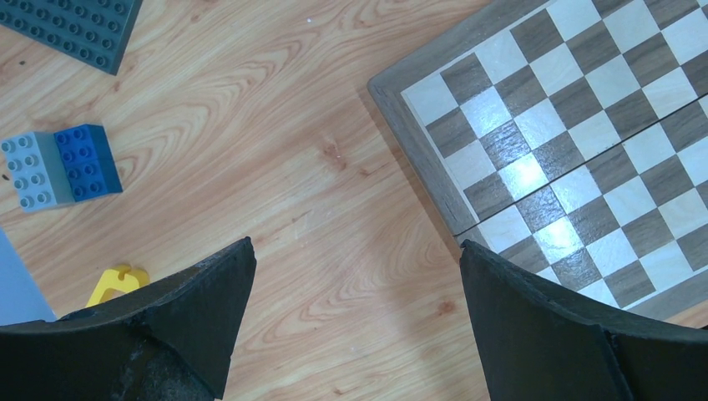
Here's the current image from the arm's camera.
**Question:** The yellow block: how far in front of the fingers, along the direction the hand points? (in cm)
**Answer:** Looks like 7.3 cm.

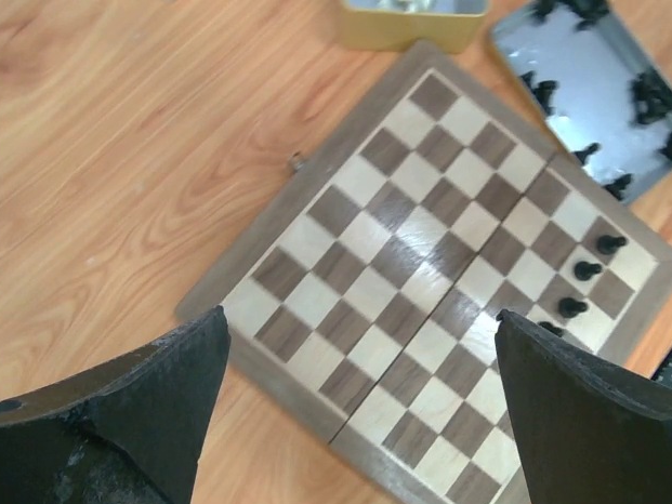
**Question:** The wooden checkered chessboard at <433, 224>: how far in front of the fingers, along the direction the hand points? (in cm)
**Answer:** Looks like 16.7 cm.

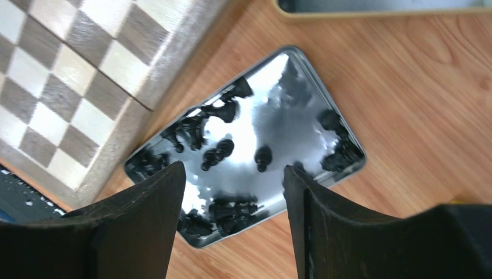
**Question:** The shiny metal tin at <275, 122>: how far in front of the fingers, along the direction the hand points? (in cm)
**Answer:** Looks like 6.2 cm.

